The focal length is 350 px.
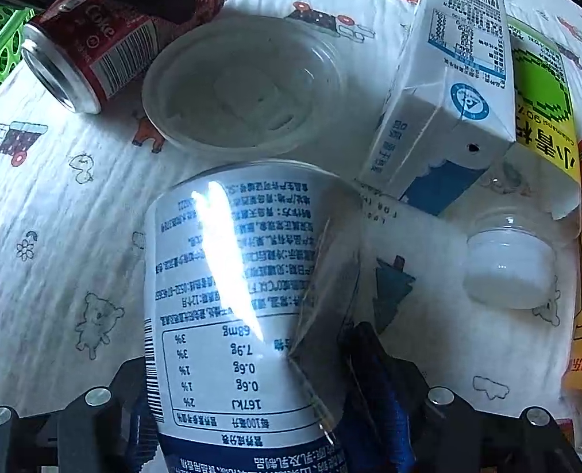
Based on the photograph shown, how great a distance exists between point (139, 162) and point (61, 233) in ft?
0.165

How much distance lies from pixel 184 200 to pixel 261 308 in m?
0.033

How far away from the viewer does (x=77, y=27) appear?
11.1 cm

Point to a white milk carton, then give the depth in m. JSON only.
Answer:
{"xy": [457, 78], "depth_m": 0.098}

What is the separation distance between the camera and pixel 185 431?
0.225 ft

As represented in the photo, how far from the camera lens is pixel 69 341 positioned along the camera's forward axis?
12.4 centimetres

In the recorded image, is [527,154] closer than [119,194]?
Yes

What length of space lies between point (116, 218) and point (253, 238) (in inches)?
3.79

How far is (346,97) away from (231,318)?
0.449 feet

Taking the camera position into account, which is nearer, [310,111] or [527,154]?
[527,154]

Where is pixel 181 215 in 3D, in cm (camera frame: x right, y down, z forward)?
(-2.6, -0.5, 8.2)

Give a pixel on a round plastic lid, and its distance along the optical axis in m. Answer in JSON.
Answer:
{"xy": [243, 84], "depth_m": 0.166}

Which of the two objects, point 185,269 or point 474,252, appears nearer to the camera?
point 185,269

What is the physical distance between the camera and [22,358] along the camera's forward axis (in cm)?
11.8

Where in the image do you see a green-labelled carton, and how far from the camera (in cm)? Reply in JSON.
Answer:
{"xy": [542, 102], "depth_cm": 12.5}

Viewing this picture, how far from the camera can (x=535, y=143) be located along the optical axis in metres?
0.116

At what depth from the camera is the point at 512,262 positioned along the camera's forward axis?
10.7 centimetres

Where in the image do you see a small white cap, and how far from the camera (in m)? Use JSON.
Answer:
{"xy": [505, 268], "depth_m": 0.109}

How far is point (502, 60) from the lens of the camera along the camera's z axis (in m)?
0.104

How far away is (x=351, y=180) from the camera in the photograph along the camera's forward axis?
15.5 cm

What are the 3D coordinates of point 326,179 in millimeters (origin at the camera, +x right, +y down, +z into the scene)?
(9, -14, 88)
